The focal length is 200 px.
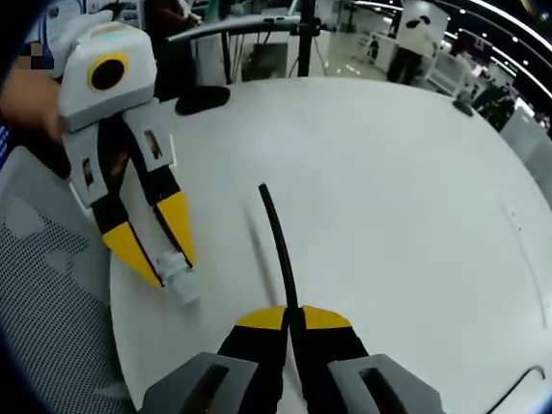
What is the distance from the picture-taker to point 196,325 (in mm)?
129

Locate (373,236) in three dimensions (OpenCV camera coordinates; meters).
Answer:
(0.091, 0.028, 0.174)

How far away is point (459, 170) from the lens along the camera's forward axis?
0.785ft

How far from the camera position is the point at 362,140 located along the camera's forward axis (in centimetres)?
25.9

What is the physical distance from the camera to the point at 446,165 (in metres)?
0.24

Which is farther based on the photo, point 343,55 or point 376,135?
point 343,55

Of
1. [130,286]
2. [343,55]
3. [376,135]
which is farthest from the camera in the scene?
[343,55]

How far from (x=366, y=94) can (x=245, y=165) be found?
1.100 ft

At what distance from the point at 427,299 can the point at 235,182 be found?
222mm

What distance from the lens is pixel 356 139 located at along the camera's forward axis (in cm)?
25.9

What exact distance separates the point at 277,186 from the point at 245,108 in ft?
0.58

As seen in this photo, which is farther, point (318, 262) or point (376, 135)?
point (376, 135)

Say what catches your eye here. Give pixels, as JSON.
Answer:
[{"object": "cable", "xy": [279, 248]}]

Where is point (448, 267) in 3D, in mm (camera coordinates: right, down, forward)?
(178, 64, 149)

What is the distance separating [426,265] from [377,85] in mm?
472

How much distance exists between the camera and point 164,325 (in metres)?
0.13

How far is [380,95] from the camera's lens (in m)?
0.38

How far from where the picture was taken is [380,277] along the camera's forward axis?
0.15m
